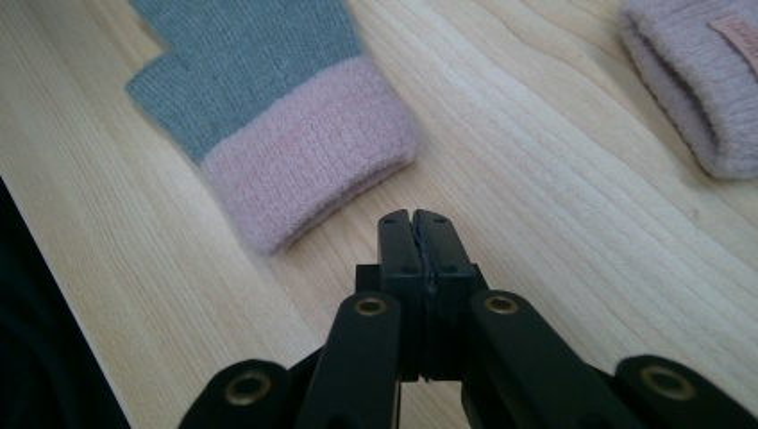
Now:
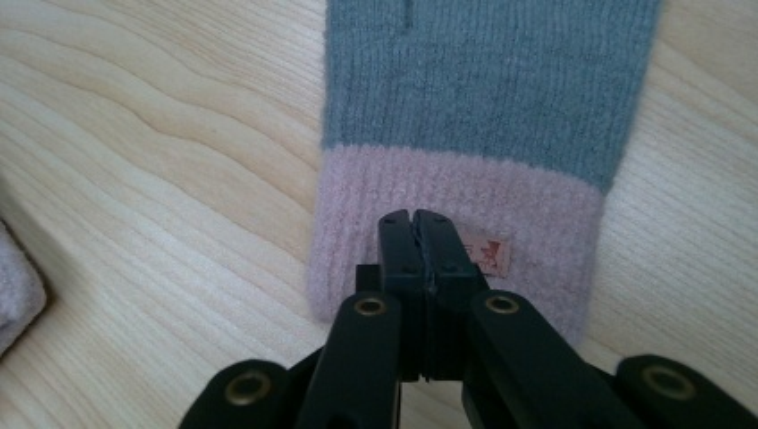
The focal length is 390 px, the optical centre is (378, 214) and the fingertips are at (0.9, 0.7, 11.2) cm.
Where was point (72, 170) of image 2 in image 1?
[436, 57]
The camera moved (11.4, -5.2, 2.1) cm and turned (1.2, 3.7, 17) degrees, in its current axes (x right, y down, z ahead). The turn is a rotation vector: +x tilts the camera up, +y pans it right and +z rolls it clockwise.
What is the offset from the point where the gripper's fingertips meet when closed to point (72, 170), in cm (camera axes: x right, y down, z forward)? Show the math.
In image 1: (436, 57)
Lens distortion: small
With the camera's turn undone = (436, 57) rotated by (-1.2, -3.7, -17) degrees = (364, 61)
Parallax in x = 364 - 72 = 292 px
Pixels from centre = 364 - 378 = -14 px
Depth = (focal length * move right - pixels from centre * move ahead) / parallax = (390 * 11.4 - (-14) * 2.1) / 292 = (4446 - (-29.4)) / 292 = 4475.4 / 292 = 15.3 cm
Right of the camera = (x - centre x) * depth / focal length = (72 - 378) * 15.3 / 390 = -12.0 cm
Down from the camera = (y - centre y) * depth / focal length = (170 - 214) * 15.3 / 390 = -1.7 cm
Offset = (right, down, depth) - fingertips = (-12.0, -1.7, 15.3) - (0.9, 0.7, 11.2) = (-12.9, -2.4, 4.1) cm
Would closing now pinch that exact spot? no
